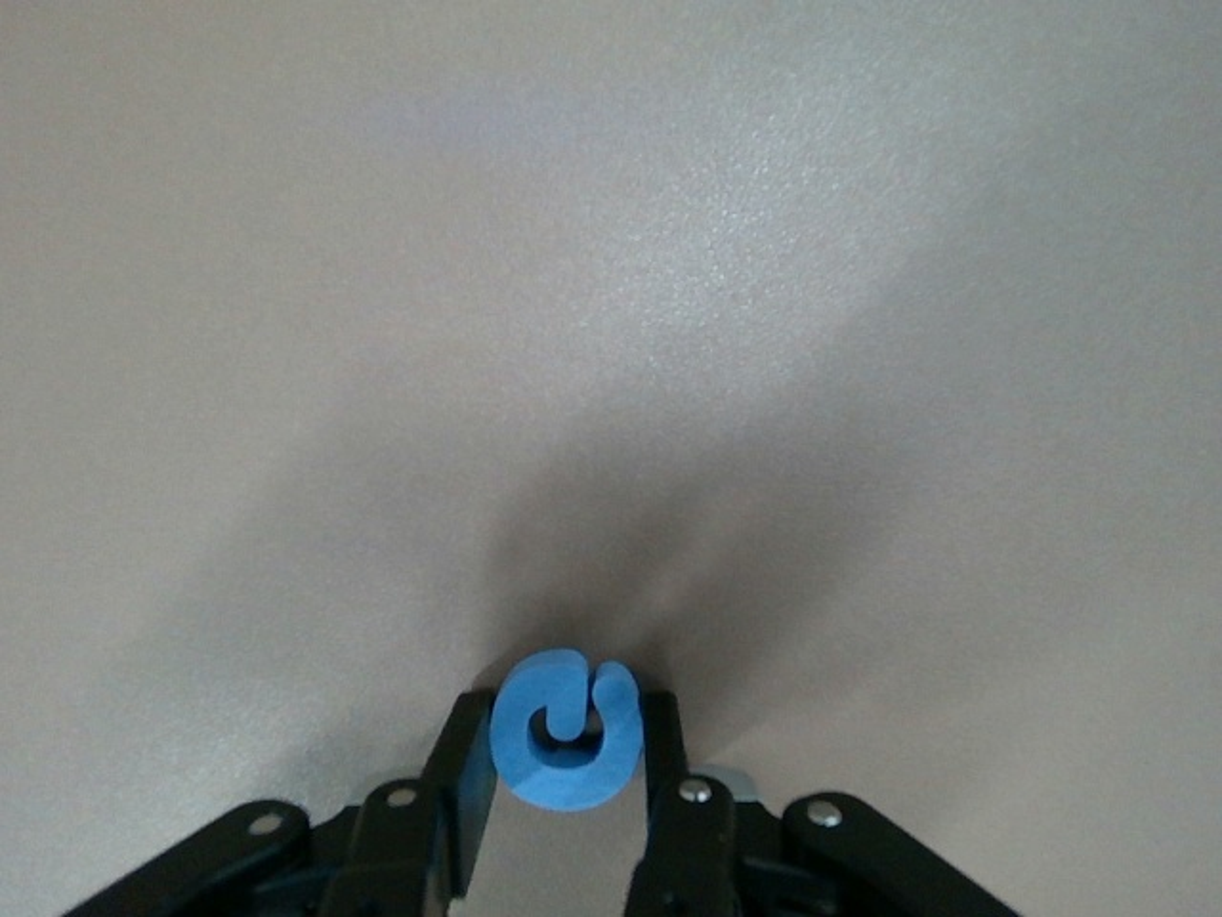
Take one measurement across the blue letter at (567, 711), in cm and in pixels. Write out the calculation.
Real size ≈ 3.2 cm
Edges: (567, 650), (567, 810)
Apparent size = 810 − 650 = 160 px
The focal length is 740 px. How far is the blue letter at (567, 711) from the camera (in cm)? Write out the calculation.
Distance from the camera = focal length × real size ÷ apparent size = 740 × 3.2 ÷ 160 = 14.8 cm
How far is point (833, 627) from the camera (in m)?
0.153
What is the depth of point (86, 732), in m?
0.162
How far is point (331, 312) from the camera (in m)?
0.153
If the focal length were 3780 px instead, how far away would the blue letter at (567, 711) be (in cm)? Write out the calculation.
Distance from the camera = focal length × real size ÷ apparent size = 3780 × 3.2 ÷ 160 = 75.6 cm
